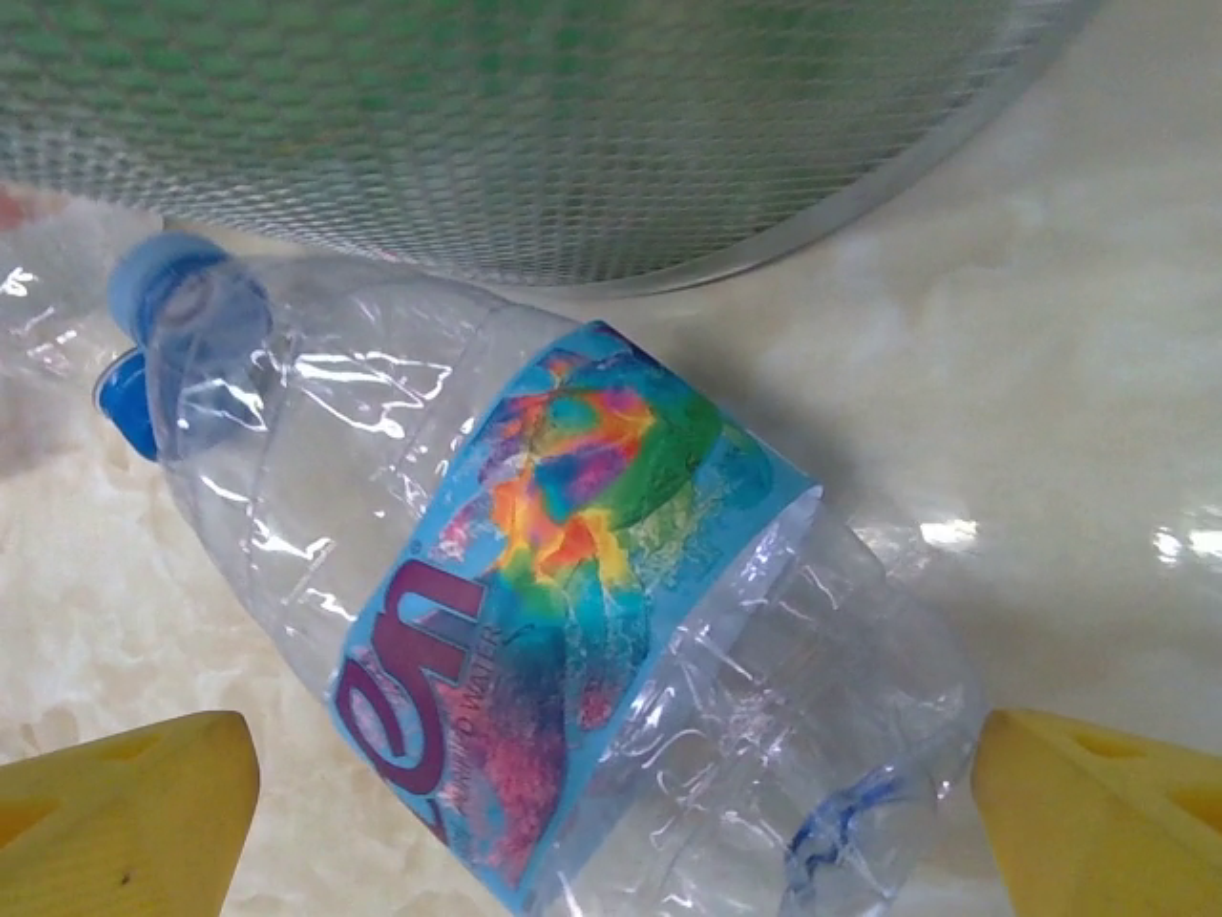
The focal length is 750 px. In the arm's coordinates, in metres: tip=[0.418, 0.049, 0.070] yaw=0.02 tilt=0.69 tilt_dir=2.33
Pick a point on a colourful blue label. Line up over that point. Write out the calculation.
Colourful blue label: at (604, 491)
Spot straight below the gripper: (648, 730)
Offset right in the picture ≈ -0.008 m
Offset up in the picture ≈ 0.032 m
Picture right, in the arm's axes = (cos(yaw), sin(yaw)) = (cos(0.02), sin(0.02)) = (1.000, 0.020)
Picture up, in the arm's axes = (-sin(yaw), cos(yaw)) = (-0.020, 1.000)
Move = offset right × picture right + offset up × picture up = -0.008 × (1.000, 0.020) + 0.032 × (-0.020, 1.000) = (-0.009, 0.032) m
New position = tip + move = (0.418, 0.049) + (-0.009, 0.032) = (0.409, 0.081) m
Length of the move = √((-0.009)² + 0.032²) = 0.033 m
Lined up before the move (within 0.02 m)? 0.033 ≥ 0.02, so no
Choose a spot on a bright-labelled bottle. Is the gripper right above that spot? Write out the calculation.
Bright-labelled bottle: at (592, 625)
Spot straight below the gripper: (648, 730)
Offset right in the picture ≈ -0.008 m
Offset up in the picture ≈ 0.013 m
Picture right, in the arm's axes = (cos(yaw), sin(yaw)) = (cos(0.02), sin(0.02)) = (1.000, 0.020)
Picture up, in the arm's axes = (-sin(yaw), cos(yaw)) = (-0.020, 1.000)
Move = offset right × picture right + offset up × picture up = -0.008 × (1.000, 0.020) + 0.013 × (-0.020, 1.000) = (-0.008, 0.013) m
New position = tip + move = (0.418, 0.049) + (-0.008, 0.013) = (0.410, 0.062) m
Length of the move = √((-0.008)² + 0.013²) = 0.015 m
Lined up (within 0.02 m)? 0.015 < 0.02, so yes
